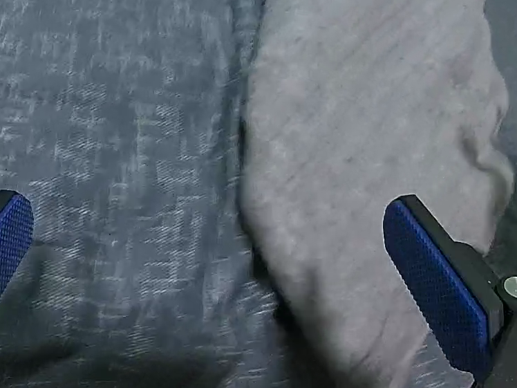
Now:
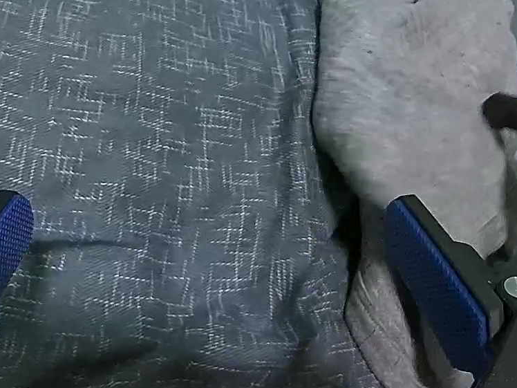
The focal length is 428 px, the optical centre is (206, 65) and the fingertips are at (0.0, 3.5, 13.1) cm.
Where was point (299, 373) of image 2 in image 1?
[241, 378]
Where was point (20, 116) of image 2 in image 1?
out of view
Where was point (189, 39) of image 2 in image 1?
[125, 36]
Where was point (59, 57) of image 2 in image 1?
out of view
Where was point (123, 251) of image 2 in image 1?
[51, 250]
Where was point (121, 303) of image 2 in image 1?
[49, 302]
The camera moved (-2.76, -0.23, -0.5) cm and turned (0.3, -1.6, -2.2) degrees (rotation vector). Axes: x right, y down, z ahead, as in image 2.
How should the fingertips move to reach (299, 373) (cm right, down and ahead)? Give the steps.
In image 1: (241, 378)
Lens distortion: too large to triangulate
Depth by eye: about 14.9 cm
Right of the camera: about 4.1 cm
Down from the camera: about 13.6 cm
From the fingertips = (right, down, depth) - fingertips = (4.1, 13.6, 14.9) - (0.0, 3.5, 13.1) = (4.1, 10.1, 1.8) cm
Between the fingers? no
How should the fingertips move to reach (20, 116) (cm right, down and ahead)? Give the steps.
In image 1: out of view, so can't triangulate
Depth by eye: about 17.2 cm
Right of the camera: about -8.1 cm
Down from the camera: about 2.2 cm
From the fingertips = (right, down, depth) - fingertips = (-8.1, 2.2, 17.2) - (0.0, 3.5, 13.1) = (-8.1, -1.3, 4.1) cm
Between the fingers? no
